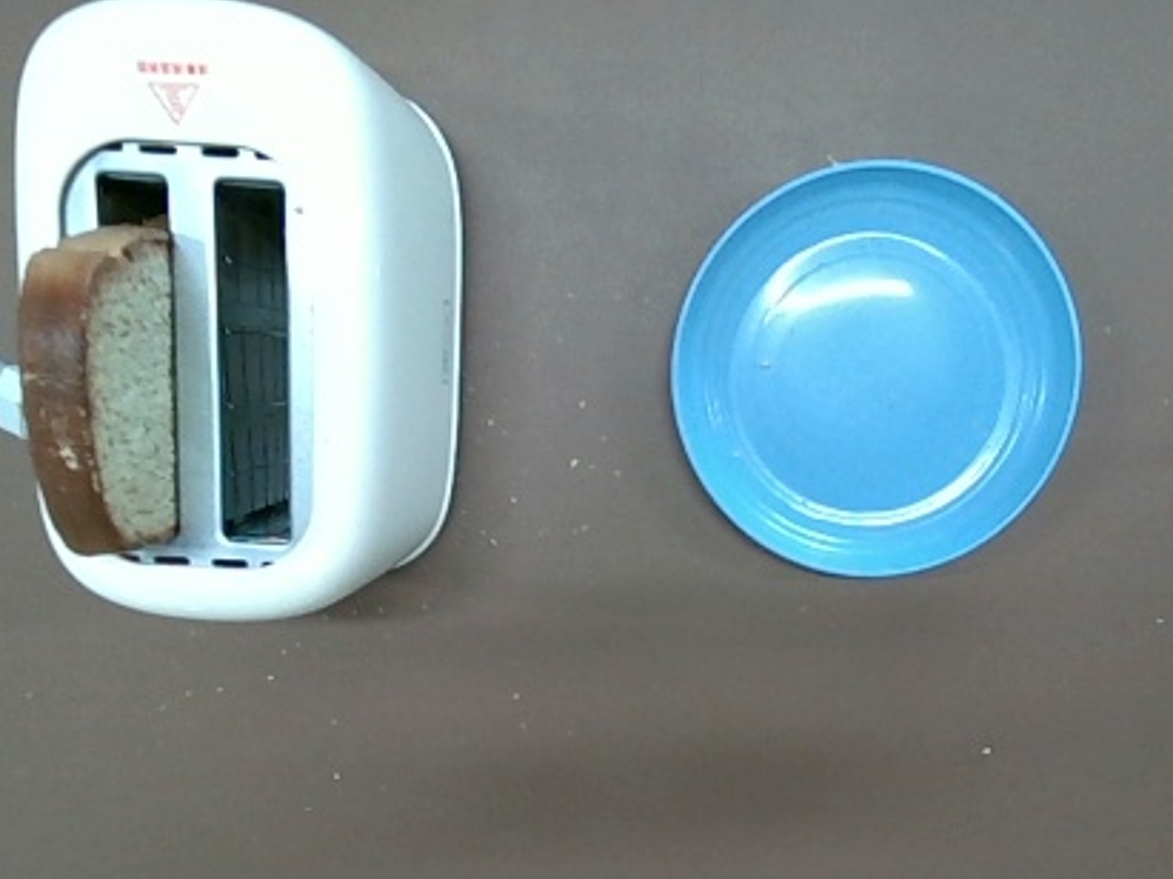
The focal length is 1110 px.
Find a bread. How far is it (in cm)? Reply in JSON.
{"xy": [92, 292], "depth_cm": 33.2}
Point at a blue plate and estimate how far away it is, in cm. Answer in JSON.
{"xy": [880, 329], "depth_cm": 54.5}
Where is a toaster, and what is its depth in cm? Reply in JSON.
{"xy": [201, 115], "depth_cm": 37.7}
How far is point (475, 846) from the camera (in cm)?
60.8
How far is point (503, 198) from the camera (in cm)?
53.7
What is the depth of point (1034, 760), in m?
0.601
